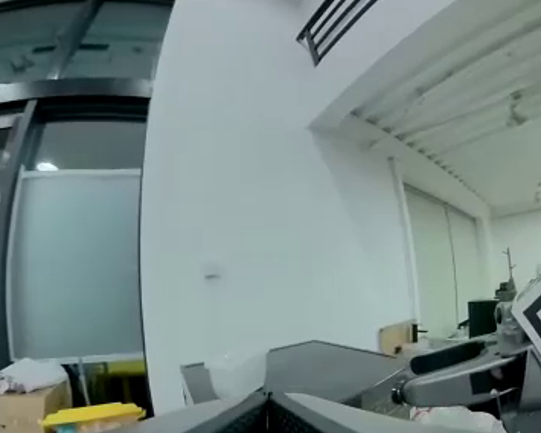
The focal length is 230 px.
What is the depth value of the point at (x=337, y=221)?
1.76 m
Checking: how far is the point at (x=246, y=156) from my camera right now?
1.55 m
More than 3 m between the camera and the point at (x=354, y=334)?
no
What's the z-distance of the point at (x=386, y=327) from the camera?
1.68 m
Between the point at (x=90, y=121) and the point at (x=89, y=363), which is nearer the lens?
the point at (x=89, y=363)
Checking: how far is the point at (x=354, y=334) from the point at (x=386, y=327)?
0.39 m
